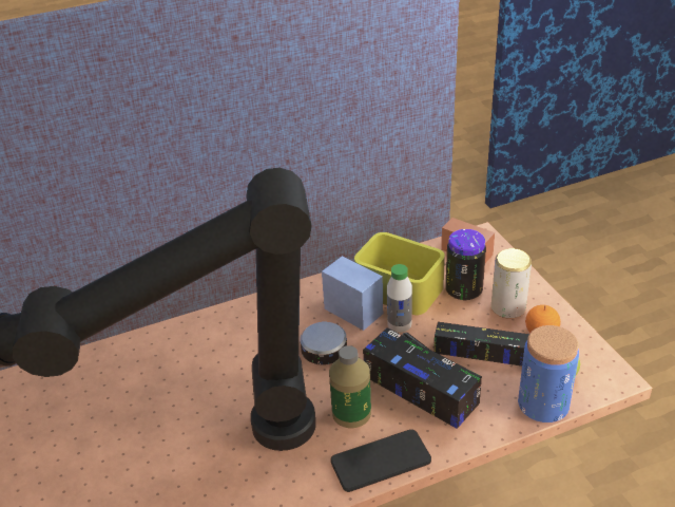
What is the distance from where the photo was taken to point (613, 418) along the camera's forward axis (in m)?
2.184

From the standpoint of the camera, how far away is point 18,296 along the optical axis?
1.682 meters

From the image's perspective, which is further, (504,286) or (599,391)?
(504,286)

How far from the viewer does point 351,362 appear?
52.18 inches

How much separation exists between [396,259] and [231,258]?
2.093ft

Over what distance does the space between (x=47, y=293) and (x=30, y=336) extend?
7.6cm

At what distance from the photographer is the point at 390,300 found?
1.529 metres

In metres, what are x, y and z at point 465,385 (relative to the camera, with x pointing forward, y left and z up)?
(1.366, -0.209, -0.214)

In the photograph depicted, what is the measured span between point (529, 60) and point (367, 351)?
5.041ft

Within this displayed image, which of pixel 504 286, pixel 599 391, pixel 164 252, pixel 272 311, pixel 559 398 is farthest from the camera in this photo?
pixel 504 286

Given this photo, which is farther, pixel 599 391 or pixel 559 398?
pixel 599 391

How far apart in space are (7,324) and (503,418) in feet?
2.591

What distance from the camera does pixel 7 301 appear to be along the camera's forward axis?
167.9cm

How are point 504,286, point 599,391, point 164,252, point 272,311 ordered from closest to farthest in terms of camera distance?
point 164,252 → point 272,311 → point 599,391 → point 504,286

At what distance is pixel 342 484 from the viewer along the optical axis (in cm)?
129.8

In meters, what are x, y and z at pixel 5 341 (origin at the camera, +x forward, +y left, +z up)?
(1.097, 0.435, -0.115)

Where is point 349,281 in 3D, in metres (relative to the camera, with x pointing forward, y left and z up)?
(1.544, -0.022, -0.052)

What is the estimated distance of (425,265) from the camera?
1.663 meters

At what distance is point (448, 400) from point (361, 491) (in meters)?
0.203

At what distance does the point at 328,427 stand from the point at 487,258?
1.755 feet

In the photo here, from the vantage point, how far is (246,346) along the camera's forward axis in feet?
5.111

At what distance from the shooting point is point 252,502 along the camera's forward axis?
1288 mm
